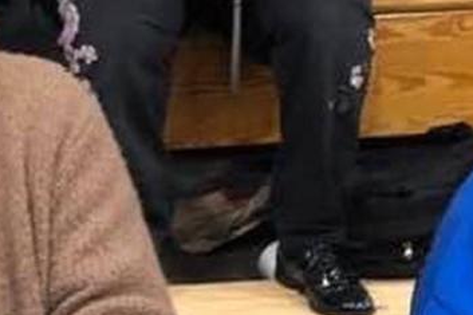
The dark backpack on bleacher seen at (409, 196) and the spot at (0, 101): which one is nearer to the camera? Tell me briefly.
The spot at (0, 101).
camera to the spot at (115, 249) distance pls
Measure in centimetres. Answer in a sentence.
The camera is 255 centimeters from the spot at (115, 249).
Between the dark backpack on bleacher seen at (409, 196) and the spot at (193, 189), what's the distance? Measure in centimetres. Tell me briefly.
Best guess: 38 centimeters.
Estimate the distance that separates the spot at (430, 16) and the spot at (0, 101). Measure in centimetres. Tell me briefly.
About 160 centimeters apart.
